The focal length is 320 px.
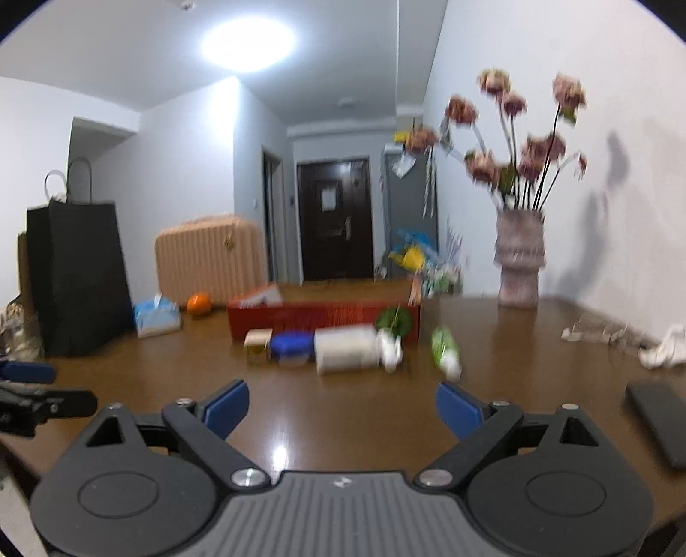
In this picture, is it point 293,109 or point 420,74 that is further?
point 293,109

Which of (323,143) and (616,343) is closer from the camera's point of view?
(616,343)

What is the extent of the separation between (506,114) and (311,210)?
4.730m

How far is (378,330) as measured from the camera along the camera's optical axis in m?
0.492

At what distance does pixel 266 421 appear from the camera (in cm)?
30.5

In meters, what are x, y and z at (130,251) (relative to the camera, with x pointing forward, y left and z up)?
(3.129, 2.524, 0.668)

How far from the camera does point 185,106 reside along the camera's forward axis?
8.836 ft

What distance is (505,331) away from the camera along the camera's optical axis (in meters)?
0.533

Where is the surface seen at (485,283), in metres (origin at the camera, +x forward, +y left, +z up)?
(1.671, -0.795, 0.134)

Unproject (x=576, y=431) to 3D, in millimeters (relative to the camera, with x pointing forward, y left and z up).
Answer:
(73, -71, -38)

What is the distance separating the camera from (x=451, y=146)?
6.939 feet

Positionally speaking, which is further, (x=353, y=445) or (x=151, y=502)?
(x=353, y=445)

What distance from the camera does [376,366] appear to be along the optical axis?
42.7 centimetres

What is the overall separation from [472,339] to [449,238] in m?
2.291

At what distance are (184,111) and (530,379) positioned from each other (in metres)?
3.824

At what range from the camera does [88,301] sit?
20.43 inches

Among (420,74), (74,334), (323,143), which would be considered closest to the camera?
(74,334)

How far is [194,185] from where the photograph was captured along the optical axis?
288.3 cm

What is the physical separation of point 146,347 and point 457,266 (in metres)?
2.225

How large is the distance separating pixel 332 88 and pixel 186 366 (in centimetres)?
387.1

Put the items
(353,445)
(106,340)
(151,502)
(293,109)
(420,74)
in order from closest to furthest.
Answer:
(151,502)
(353,445)
(106,340)
(420,74)
(293,109)

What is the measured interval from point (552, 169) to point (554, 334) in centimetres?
58.2

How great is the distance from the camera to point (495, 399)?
315 millimetres
